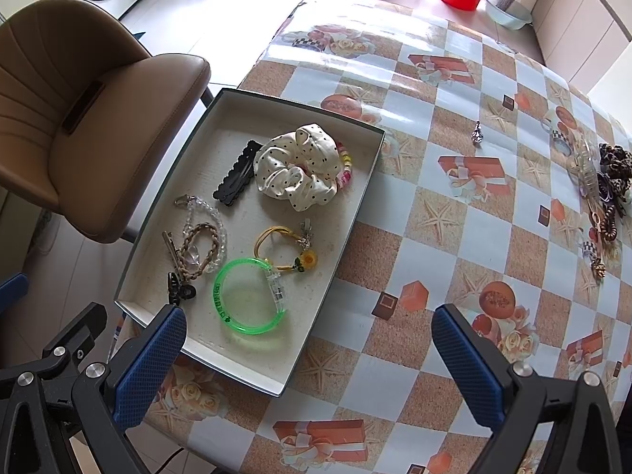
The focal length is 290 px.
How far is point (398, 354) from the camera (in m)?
0.27
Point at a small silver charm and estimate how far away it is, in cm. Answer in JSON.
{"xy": [477, 133], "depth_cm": 32.6}
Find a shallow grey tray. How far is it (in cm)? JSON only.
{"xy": [202, 128], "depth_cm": 32.8}
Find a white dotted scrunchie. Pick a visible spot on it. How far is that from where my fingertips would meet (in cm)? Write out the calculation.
Where the fingertips would meet: pixel (310, 305), depth ≈ 12.9 cm
White dotted scrunchie: pixel (297, 174), depth ≈ 28.3 cm
Ahead = object depth - fingertip depth = 28.3 - 12.9 = 15.4 cm
Right of the fingertips ≈ -1.1 cm
Down from the fingertips ≈ -8.6 cm
Straight-line distance = sqrt(ahead^2 + right^2 + down^2) = sqrt(15.4^2 + (-1.1)^2 + (-8.6)^2) = 17.7 cm
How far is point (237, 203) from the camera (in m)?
0.32
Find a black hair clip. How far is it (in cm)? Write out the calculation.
Position in the image: (236, 176)
Edges: (221, 202), (261, 144)
Apparent size = sqrt((261 - 221)^2 + (202 - 144)^2) = 70 px
Real size ≈ 8.0 cm
Distance from the camera = focal length * real size / apparent size = 290 * 8.0 / 70 = 33.1 cm
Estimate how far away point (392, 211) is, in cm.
30.9
